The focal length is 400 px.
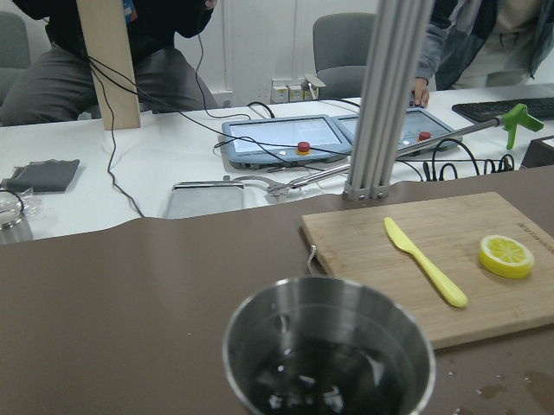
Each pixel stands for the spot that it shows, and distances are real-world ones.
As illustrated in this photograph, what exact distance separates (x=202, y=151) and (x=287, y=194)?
295 mm

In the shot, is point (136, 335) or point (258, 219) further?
point (258, 219)

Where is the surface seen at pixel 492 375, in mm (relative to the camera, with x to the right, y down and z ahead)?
(213, 164, 397)

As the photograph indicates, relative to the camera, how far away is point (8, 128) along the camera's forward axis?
1.077 metres

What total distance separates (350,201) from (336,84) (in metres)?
1.446

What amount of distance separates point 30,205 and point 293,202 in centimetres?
53.0

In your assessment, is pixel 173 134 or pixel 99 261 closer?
pixel 99 261

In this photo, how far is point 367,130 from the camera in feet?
1.892

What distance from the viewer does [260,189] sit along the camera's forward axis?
840 millimetres

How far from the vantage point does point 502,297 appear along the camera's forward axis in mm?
463

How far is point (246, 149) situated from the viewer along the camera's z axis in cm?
95.0

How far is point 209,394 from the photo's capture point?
37.1 cm

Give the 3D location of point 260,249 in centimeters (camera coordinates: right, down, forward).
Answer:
(-2.3, 5.3, 54.0)

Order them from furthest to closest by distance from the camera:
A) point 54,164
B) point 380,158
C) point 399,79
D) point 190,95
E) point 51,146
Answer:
point 190,95, point 51,146, point 54,164, point 380,158, point 399,79

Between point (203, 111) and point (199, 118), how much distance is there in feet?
0.207

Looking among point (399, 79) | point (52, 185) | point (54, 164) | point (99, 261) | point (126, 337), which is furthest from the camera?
point (54, 164)

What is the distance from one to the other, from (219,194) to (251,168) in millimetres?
163

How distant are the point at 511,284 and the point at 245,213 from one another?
1.180 feet

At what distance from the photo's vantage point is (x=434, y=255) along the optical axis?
0.522 meters

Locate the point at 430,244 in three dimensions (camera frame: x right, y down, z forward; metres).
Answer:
(0.206, 0.046, 0.541)

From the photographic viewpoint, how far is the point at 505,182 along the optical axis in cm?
70.9

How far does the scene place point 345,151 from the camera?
96.1 centimetres

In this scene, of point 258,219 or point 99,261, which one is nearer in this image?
point 99,261
